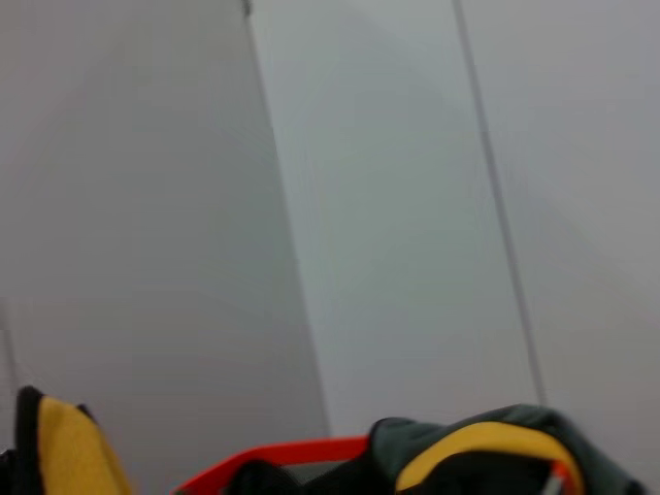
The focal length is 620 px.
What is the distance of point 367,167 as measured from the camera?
79.0 cm

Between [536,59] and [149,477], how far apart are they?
674 mm

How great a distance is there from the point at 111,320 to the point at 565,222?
22.39 inches

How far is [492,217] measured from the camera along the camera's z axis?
64.1 cm

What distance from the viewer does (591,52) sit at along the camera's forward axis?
0.543 metres

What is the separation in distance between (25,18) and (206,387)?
0.540m

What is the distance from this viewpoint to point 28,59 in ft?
2.655

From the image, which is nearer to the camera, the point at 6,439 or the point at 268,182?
the point at 6,439

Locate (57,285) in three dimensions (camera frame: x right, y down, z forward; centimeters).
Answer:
(-35.0, 4.5, 78.9)

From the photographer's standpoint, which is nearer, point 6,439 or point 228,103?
point 6,439

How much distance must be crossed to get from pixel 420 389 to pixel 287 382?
0.230 meters

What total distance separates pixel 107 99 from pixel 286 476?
0.547 meters

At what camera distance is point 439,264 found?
2.324 ft

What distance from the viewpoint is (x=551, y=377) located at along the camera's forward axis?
1.997ft

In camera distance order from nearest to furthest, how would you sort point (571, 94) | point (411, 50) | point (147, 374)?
point (571, 94)
point (411, 50)
point (147, 374)

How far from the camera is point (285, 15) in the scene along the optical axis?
89.5 cm

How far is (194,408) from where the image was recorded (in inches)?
33.51

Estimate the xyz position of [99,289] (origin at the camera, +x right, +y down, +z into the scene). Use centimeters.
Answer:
(-30.7, 5.2, 81.4)

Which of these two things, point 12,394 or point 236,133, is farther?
point 236,133

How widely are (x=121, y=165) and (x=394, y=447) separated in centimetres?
51.9

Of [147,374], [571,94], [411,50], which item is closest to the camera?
[571,94]

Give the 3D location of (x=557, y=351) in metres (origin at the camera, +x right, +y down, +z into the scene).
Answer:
(0.210, 0.097, 0.600)

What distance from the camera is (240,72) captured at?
973 mm
